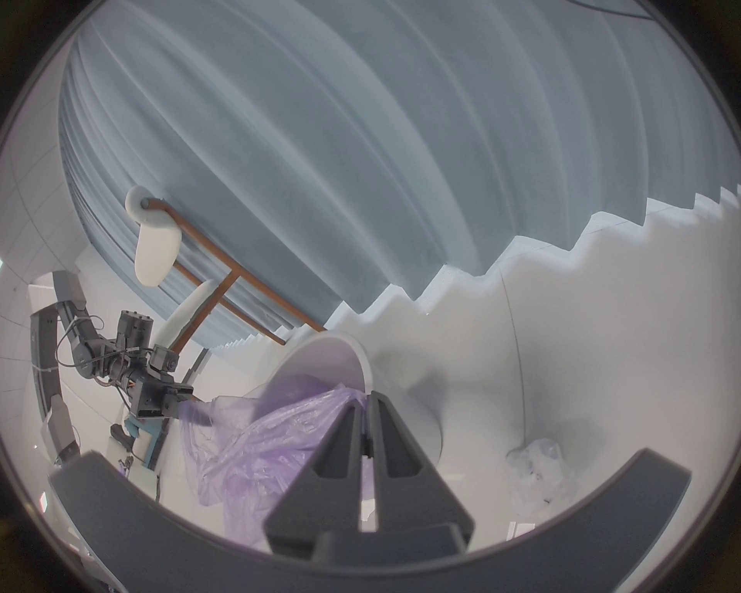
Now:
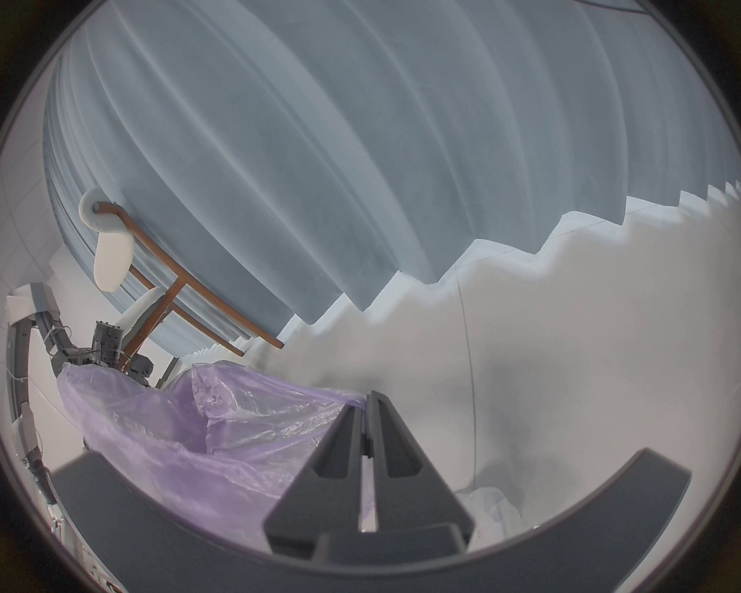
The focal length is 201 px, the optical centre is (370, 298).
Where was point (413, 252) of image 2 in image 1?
[465, 248]
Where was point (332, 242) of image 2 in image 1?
[391, 238]
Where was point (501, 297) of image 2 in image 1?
[541, 289]
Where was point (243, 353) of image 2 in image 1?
[285, 342]
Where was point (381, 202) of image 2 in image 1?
[441, 204]
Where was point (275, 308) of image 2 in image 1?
[322, 299]
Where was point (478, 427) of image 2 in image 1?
[526, 397]
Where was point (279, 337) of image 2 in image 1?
[326, 326]
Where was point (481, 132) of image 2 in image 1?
[527, 144]
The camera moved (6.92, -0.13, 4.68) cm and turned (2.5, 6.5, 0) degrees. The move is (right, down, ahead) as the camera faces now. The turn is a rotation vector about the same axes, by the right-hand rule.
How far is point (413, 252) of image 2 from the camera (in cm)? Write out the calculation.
Same point in image 1: (465, 248)
Lens distortion: too large to triangulate
Depth by eye ≈ 34.6 cm
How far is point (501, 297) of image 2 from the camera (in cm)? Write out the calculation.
Same point in image 1: (541, 289)
Lens distortion: too large to triangulate
Depth by eye ≈ 29.4 cm
